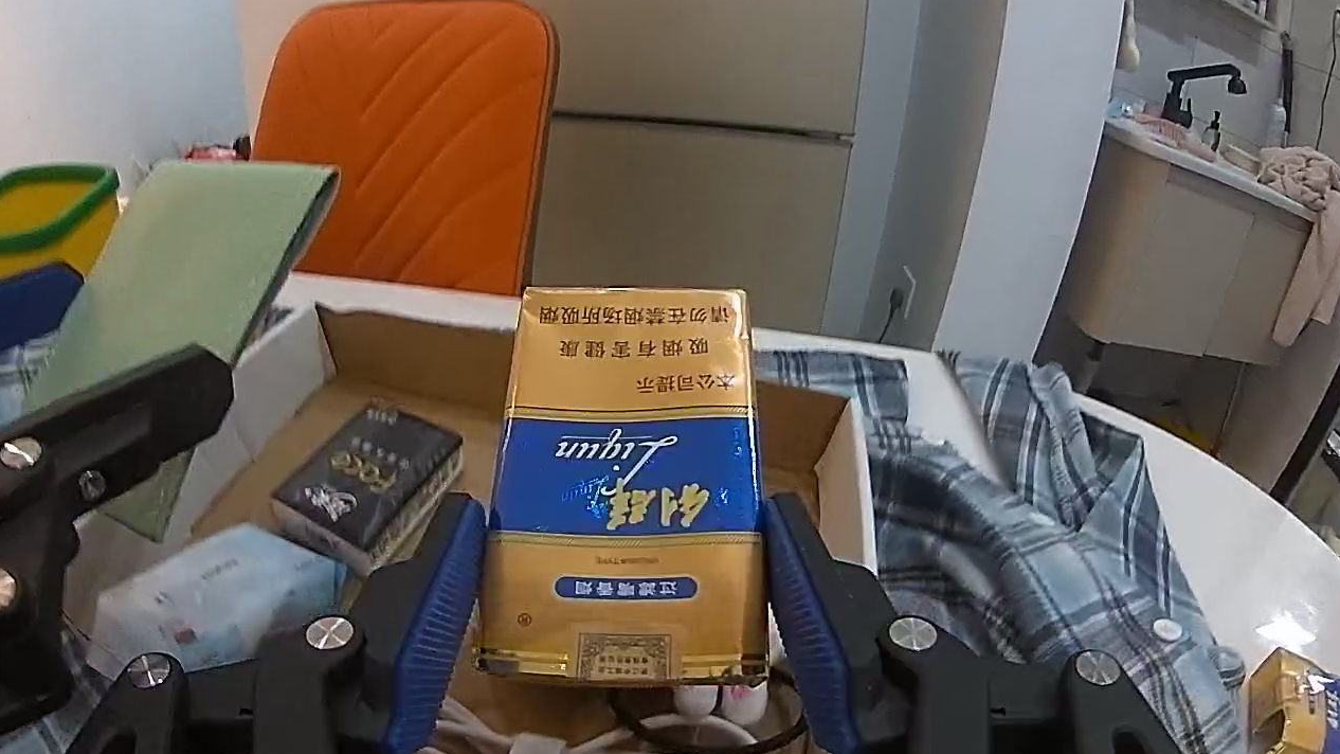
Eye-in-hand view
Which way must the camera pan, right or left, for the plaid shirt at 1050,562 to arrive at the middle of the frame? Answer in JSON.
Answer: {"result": "right"}
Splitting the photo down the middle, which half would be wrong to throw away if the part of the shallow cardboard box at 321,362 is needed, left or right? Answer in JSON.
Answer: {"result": "left"}
